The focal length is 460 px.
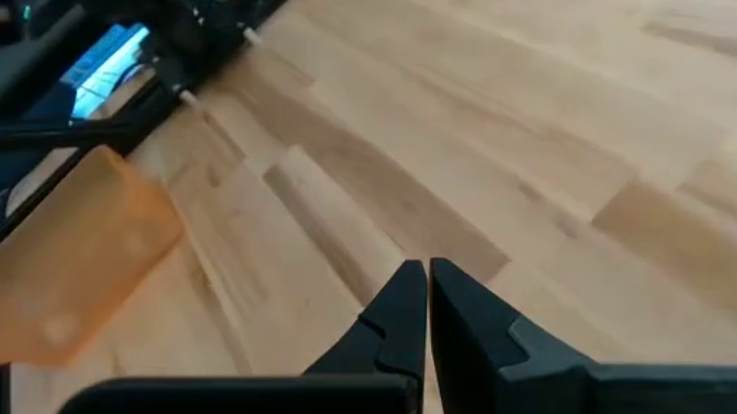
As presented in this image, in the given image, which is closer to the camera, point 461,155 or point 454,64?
point 461,155

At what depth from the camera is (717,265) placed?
22.1 centimetres

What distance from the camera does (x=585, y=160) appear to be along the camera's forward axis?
281 millimetres

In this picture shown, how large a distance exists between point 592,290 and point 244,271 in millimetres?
258

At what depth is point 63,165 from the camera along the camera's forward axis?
590mm

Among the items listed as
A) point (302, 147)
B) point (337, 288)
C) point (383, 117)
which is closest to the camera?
point (337, 288)

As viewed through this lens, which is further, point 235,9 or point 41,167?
point 41,167

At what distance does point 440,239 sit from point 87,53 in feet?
2.630

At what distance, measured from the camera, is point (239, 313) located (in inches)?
14.04

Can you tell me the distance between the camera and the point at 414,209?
325 mm

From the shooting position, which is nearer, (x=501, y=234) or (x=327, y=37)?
(x=501, y=234)

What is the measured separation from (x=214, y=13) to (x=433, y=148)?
0.366 meters

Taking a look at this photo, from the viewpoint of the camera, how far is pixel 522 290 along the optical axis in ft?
0.857

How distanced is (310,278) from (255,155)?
0.161m

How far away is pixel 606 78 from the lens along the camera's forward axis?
0.301 m

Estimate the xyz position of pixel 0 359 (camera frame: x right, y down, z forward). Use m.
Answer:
(-0.316, 0.131, 0.403)

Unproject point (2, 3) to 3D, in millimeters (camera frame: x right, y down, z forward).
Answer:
(-247, -137, 314)

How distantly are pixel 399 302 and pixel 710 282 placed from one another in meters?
0.213

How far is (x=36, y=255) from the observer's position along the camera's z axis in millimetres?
443

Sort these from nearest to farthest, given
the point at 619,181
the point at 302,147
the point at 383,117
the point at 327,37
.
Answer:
the point at 619,181
the point at 383,117
the point at 302,147
the point at 327,37

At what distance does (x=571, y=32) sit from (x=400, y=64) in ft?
0.468

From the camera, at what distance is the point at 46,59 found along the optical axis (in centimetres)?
78.6

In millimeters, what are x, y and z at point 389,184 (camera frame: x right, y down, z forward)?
(16, -17, 348)
